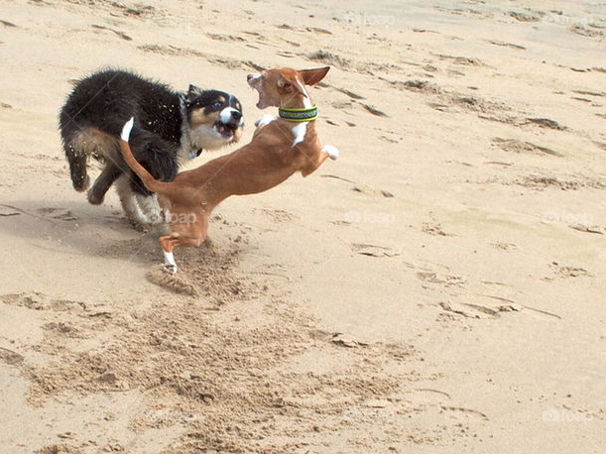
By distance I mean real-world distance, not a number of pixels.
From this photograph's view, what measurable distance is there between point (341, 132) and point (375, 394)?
11.2ft

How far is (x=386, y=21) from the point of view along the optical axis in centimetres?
1000

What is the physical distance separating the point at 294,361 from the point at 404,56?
5419 millimetres

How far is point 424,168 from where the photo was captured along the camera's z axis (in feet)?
21.6

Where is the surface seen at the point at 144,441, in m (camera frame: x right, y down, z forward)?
(-0.55, 0.75, 3.40)

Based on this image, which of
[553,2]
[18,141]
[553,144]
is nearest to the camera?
[18,141]

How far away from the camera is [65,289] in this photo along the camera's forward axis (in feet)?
14.3

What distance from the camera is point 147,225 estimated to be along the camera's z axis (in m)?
5.12

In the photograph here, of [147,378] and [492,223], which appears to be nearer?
[147,378]

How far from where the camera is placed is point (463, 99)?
7.95 meters

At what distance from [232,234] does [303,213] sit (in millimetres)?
540

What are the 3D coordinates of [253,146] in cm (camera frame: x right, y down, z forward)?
(-24, -39, 460)

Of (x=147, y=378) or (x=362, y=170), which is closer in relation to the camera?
(x=147, y=378)

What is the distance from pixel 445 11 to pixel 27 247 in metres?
7.03

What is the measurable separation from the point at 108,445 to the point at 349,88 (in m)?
4.98

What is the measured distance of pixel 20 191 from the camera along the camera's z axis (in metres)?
5.41

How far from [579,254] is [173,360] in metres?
2.66

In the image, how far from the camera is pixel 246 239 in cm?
516

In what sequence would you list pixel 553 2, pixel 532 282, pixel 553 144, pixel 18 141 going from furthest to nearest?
1. pixel 553 2
2. pixel 553 144
3. pixel 18 141
4. pixel 532 282

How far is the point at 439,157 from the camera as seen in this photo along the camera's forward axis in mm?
6802

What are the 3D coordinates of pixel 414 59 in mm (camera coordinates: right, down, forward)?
(1025, -1541, 8839)

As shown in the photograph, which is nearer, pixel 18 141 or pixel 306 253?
pixel 306 253

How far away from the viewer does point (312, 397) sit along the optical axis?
12.4 ft
